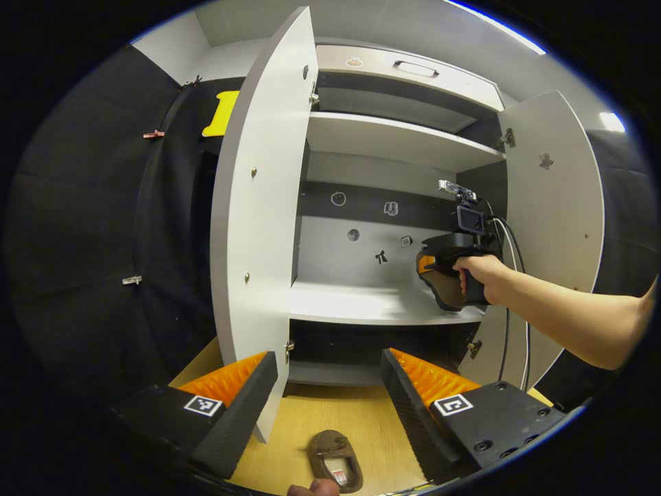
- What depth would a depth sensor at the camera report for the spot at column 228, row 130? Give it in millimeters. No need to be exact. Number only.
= 129
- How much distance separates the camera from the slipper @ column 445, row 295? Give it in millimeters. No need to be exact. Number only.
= 393
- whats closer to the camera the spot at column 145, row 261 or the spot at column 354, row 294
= spot at column 354, row 294
